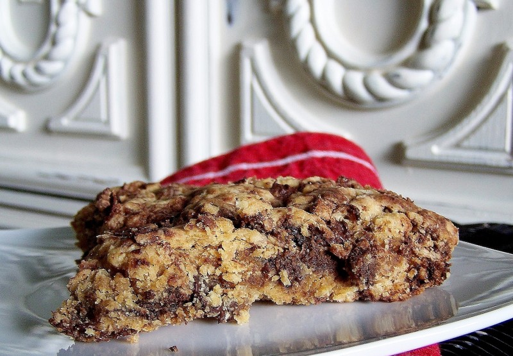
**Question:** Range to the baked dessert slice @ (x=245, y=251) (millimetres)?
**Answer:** 174 millimetres.

